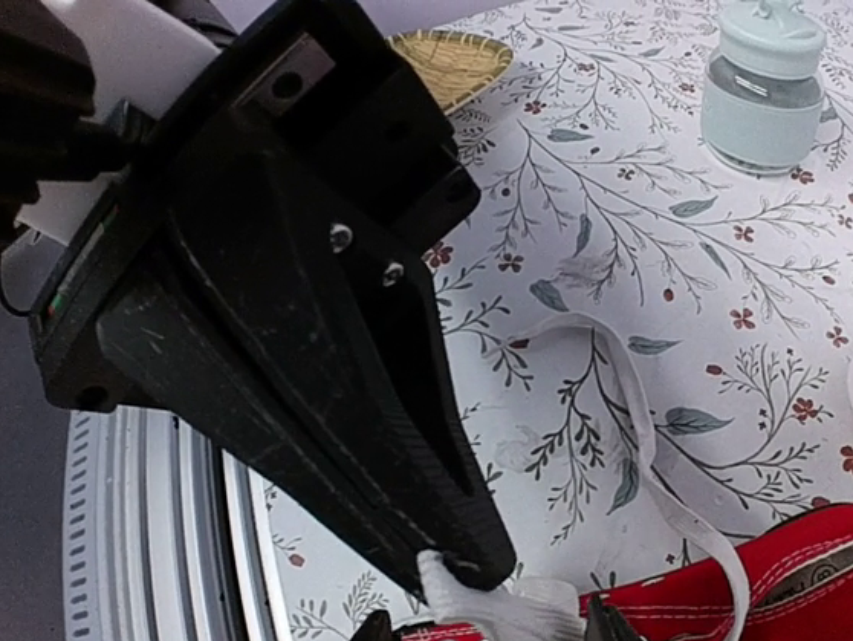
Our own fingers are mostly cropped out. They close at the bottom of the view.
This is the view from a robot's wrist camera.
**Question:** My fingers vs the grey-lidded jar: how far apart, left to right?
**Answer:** right: 16.1cm

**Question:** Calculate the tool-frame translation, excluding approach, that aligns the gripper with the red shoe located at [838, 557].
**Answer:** right: 11.7cm / down: 3.1cm

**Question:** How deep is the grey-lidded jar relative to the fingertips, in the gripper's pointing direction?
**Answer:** 22.5cm

